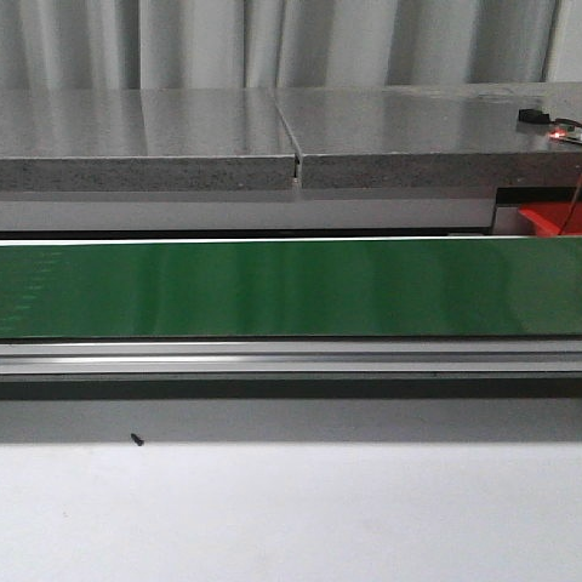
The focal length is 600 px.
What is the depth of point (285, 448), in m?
0.35
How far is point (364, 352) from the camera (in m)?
0.34
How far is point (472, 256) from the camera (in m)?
0.43
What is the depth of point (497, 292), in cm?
38.1
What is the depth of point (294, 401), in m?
0.40
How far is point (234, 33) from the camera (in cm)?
117.7
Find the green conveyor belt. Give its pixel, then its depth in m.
(513, 286), 0.388 m
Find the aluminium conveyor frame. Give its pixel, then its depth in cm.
(391, 357), 34.5 cm
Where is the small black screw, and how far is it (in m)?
(140, 441), 0.361 m
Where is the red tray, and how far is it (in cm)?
(547, 215), 66.1 cm
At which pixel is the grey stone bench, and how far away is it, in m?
(404, 158), 0.634 m
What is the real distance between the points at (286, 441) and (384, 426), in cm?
6.4
